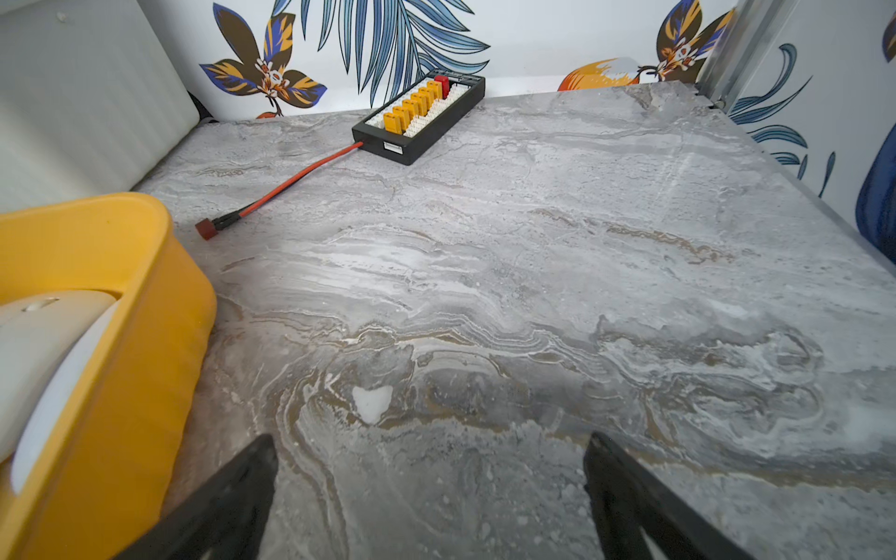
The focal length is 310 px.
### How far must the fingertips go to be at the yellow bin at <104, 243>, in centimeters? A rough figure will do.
24

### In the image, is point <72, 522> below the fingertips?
yes

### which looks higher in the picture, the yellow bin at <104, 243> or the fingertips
the yellow bin at <104, 243>

